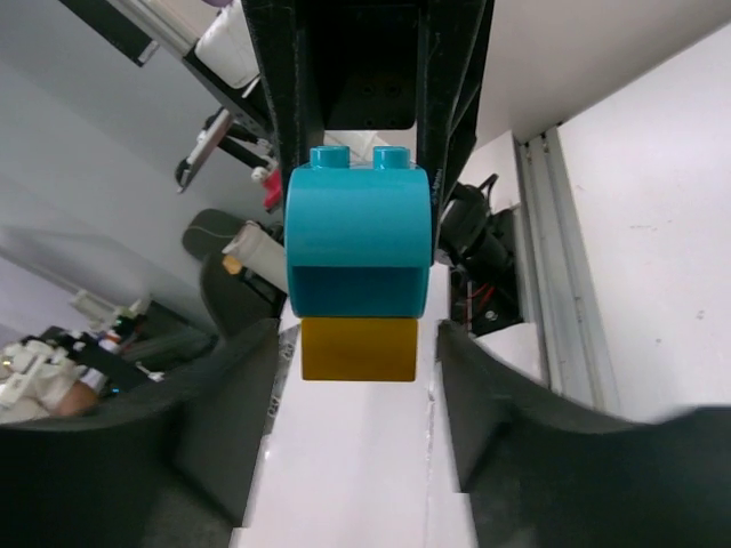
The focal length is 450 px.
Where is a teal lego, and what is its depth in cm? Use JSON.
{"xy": [356, 219], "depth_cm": 9.7}
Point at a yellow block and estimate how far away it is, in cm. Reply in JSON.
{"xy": [344, 348], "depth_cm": 12.0}
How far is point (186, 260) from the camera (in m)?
2.729
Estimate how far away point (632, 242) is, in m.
0.482
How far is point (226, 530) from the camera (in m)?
0.097
